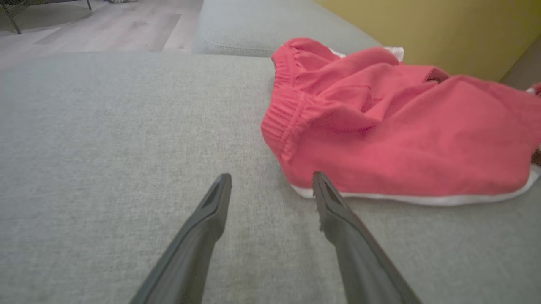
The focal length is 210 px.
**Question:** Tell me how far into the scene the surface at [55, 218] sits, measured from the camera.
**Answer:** 10.5 cm

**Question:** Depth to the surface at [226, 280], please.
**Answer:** 9.7 cm

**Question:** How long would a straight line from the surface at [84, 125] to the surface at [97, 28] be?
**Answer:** 175.8 cm

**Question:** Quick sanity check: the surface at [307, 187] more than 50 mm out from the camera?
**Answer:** yep

